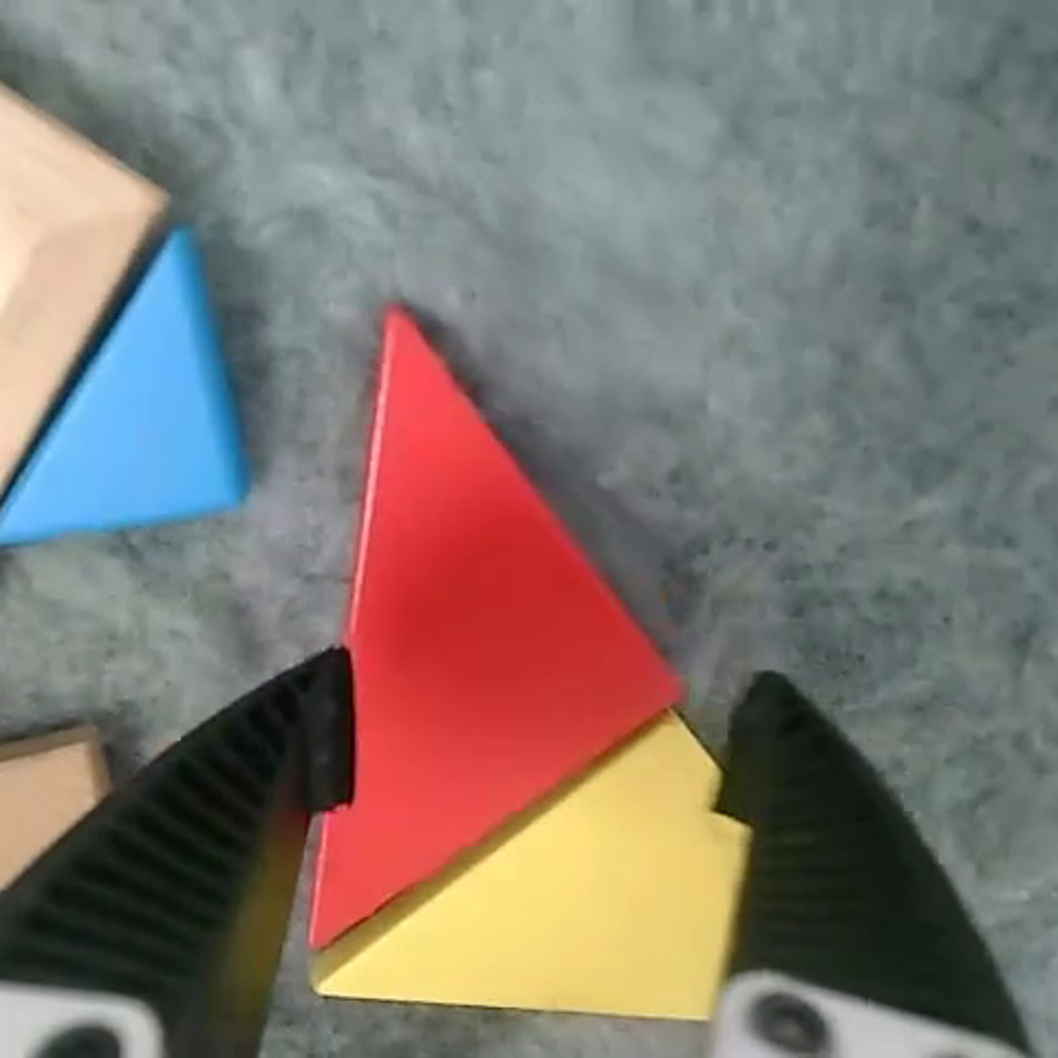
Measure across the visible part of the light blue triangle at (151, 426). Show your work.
Actual size ≈ 2.4 cm
Edges: (73, 379), (245, 483)
Apparent size = √((245 - 73)² + (483 - 379)²) = 201 px
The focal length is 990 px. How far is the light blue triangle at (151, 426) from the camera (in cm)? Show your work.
Distance from the camera = focal length · actual size / apparent size = 990 · 2.4 / 201 = 11.8 cm
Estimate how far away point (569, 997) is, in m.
0.153
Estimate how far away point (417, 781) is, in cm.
14.1
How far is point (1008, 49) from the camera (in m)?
0.129
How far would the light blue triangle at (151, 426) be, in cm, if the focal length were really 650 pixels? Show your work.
Distance from the camera = focal length · actual size / apparent size = 650 · 2.4 / 201 = 7.8 cm
